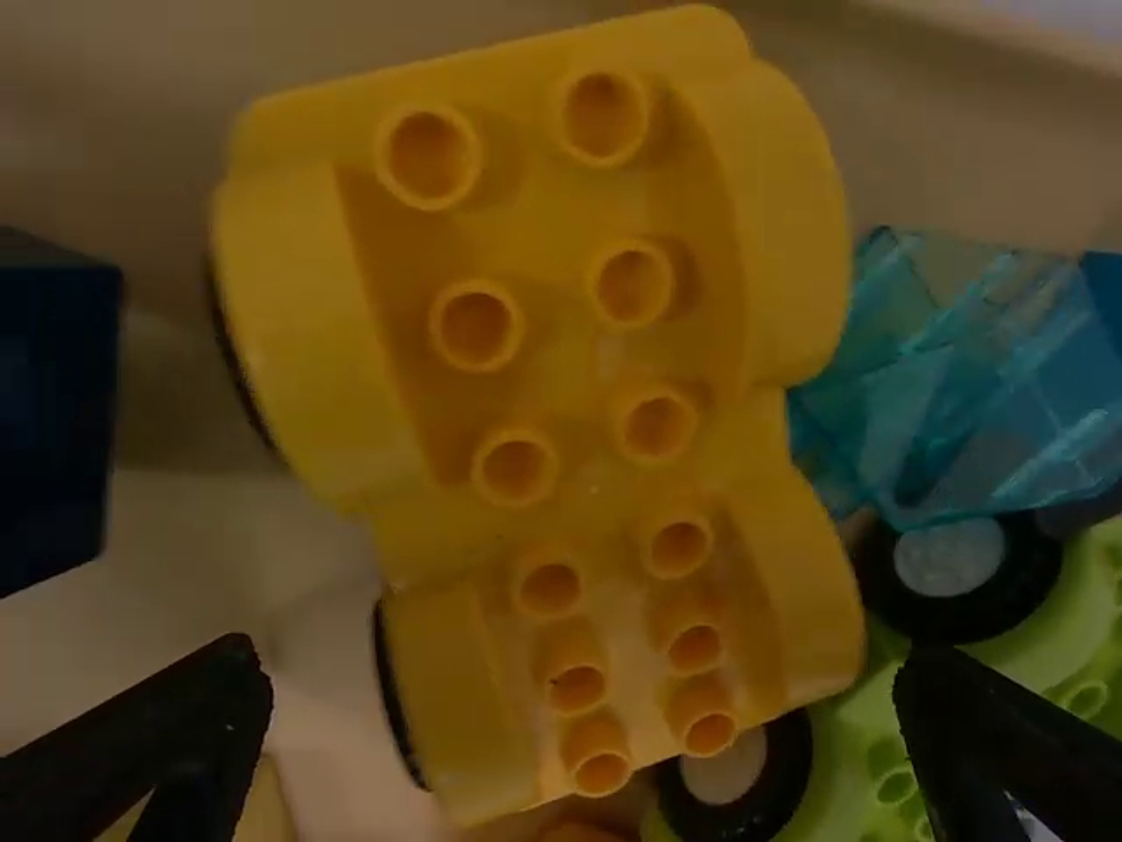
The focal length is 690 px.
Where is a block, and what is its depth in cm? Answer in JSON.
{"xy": [532, 276], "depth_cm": 7.0}
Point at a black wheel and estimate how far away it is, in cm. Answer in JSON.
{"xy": [742, 793], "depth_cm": 10.8}
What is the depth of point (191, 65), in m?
0.075
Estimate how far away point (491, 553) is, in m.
0.080
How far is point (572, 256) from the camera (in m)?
0.070
